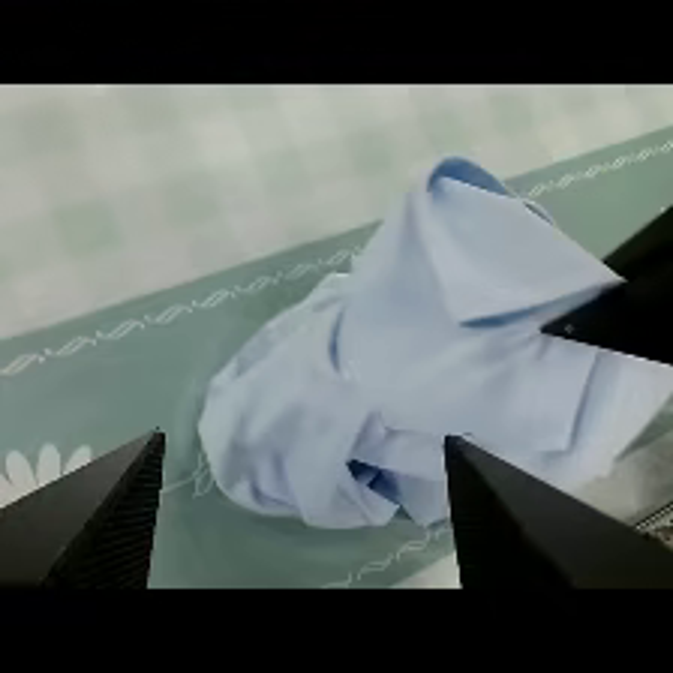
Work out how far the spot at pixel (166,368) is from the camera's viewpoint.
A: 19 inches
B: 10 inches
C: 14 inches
A: 19 inches
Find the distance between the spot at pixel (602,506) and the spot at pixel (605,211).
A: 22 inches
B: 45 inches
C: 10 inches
C: 10 inches
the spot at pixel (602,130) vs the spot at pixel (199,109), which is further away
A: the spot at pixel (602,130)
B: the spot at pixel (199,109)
A: the spot at pixel (602,130)
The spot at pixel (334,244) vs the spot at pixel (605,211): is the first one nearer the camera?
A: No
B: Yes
B: Yes
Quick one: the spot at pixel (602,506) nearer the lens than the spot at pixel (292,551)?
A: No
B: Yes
A: No
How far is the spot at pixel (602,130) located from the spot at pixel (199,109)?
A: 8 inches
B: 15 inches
B: 15 inches
